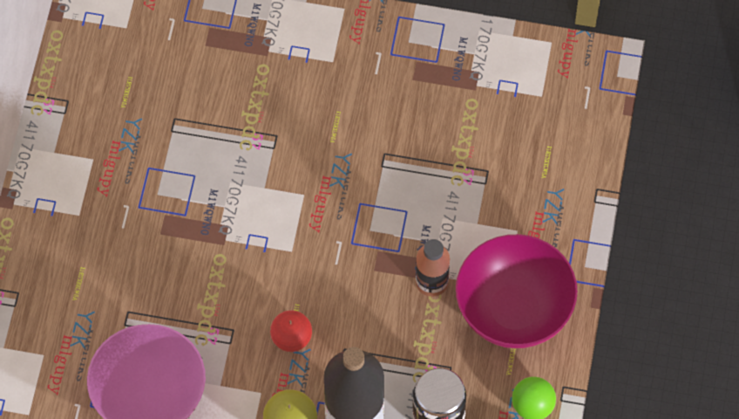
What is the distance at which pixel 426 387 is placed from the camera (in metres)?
4.38

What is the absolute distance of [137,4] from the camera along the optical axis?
15.659 ft

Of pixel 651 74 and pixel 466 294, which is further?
pixel 651 74

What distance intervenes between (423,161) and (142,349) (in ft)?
1.79

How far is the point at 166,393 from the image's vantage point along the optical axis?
4478 mm

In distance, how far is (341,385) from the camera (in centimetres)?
420.8

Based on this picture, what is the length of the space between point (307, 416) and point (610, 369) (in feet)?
3.98

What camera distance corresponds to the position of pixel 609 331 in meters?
5.51

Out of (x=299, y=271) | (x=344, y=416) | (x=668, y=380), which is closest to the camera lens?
(x=344, y=416)

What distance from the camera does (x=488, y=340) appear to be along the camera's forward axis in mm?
4450

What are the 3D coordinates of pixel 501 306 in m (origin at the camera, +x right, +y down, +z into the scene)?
(0.205, 0.151, 4.539)

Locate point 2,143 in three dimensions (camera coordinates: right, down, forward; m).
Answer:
(-0.574, -0.103, 4.575)

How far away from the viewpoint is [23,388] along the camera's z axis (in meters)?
4.49

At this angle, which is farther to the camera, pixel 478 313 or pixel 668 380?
pixel 668 380

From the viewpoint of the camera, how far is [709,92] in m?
5.73

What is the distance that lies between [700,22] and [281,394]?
1.72 metres

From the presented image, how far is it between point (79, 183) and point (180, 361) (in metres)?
0.36
